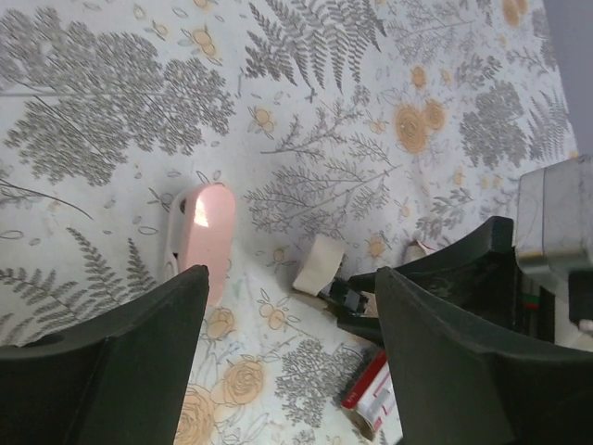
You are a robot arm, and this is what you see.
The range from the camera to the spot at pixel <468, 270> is 19cm.
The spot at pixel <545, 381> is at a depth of 5cm.
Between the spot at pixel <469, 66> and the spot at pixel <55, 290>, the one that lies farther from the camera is the spot at pixel <469, 66>.
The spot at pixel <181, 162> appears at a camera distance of 21cm.
